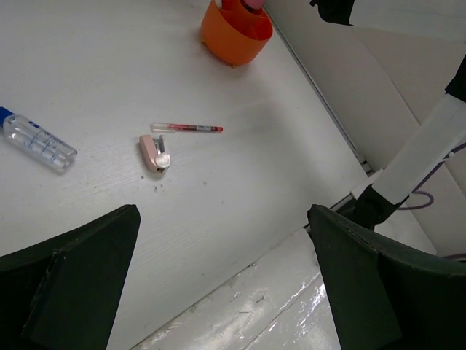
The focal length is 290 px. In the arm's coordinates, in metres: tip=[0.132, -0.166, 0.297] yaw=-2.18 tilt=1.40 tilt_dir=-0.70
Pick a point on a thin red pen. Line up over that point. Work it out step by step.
Thin red pen: pixel (186, 127)
Where the gripper would land: (127, 281)
Error right in the image ≈ 0.058 m
Error up in the image ≈ 0.272 m
Image right, in the arm's axes = (cos(yaw), sin(yaw)) = (cos(-2.18), sin(-2.18)) = (-0.572, -0.820)
Image up, in the arm's axes = (-sin(yaw), cos(yaw)) = (0.820, -0.572)
Move = error right * image right + error up * image up = 0.058 * (-0.572, -0.820) + 0.272 * (0.820, -0.572) = (0.190, -0.203) m
Goal = tip + move = (0.132, -0.166) + (0.190, -0.203) = (0.322, -0.369) m
Distance to move = sqrt(0.190^2 + (-0.203)^2) = 0.278 m
Lined up before the move (within 0.02 m)? 0.278 >= 0.02, so no
